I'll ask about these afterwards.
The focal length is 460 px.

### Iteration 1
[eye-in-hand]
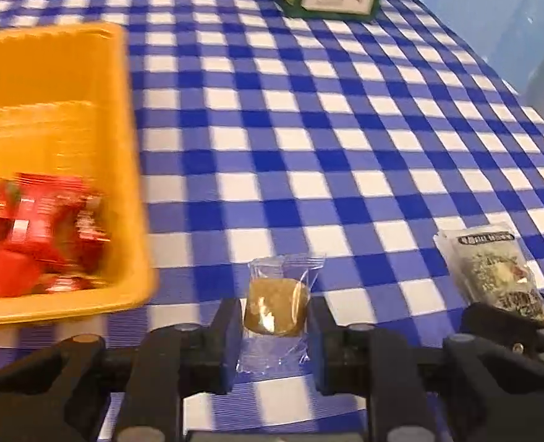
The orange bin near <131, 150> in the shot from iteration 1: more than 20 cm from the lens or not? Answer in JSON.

{"answer": true}


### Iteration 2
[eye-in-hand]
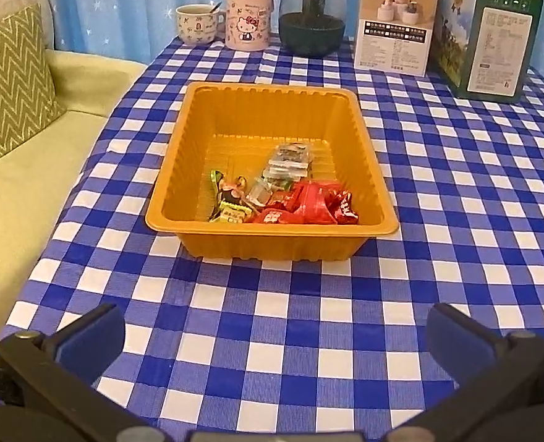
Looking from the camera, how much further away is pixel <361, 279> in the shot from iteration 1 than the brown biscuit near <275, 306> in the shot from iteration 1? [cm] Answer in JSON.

{"answer_cm": 15.9}

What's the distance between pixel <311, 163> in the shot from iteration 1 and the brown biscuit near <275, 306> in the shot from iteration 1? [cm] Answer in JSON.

{"answer_cm": 24.0}

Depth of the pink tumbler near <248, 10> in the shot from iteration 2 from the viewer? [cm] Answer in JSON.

{"answer_cm": 78.3}

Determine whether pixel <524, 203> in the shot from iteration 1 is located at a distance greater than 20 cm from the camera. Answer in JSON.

{"answer": true}

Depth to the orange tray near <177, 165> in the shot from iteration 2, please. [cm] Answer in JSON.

{"answer_cm": 44.6}

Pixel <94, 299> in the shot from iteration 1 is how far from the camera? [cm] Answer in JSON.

{"answer_cm": 19.7}

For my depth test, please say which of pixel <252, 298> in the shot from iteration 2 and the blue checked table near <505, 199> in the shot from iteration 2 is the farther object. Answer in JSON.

{"answer": "blue checked table near <505, 199> in the shot from iteration 2"}

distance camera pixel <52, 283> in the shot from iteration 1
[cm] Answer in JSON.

{"answer_cm": 24.5}

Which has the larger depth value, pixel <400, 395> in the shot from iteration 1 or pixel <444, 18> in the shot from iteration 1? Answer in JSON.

{"answer": "pixel <444, 18> in the shot from iteration 1"}

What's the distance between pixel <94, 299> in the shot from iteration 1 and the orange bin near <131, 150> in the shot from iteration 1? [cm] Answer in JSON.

{"answer_cm": 10.2}

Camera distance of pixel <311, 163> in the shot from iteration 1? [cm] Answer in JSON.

{"answer_cm": 37.6}

